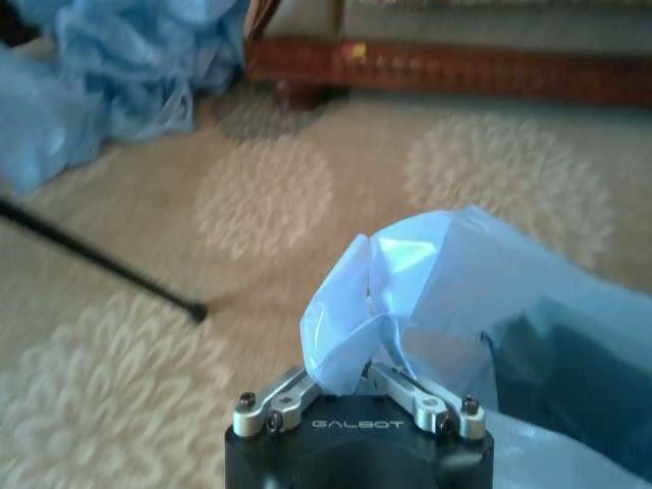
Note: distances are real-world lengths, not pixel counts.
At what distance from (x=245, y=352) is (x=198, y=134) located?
0.572 metres

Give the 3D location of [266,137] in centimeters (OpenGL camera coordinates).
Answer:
(-17.9, 22.9, -91.2)

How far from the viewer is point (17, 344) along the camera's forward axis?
0.589m

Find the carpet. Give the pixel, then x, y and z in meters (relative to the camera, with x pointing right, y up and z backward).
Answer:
[265,195], at (-0.156, 0.094, -0.783)

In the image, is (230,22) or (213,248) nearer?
(213,248)

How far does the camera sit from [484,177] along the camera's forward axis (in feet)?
2.558

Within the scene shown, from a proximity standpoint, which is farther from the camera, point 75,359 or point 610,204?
point 610,204

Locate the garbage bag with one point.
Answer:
(447, 286)

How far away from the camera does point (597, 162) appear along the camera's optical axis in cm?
78.8

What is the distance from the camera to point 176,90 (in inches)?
37.02

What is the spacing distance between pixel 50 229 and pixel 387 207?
1.905ft

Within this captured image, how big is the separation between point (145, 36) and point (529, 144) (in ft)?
3.354

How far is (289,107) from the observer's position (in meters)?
0.984

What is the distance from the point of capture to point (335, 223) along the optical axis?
2.372 feet

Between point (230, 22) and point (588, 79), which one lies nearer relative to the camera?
point (588, 79)

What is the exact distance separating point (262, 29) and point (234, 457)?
0.880m

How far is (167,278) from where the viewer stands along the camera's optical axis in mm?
662

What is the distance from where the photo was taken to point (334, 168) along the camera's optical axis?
82.5 cm

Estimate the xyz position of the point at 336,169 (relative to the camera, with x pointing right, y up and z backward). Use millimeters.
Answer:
(13, 145, -821)
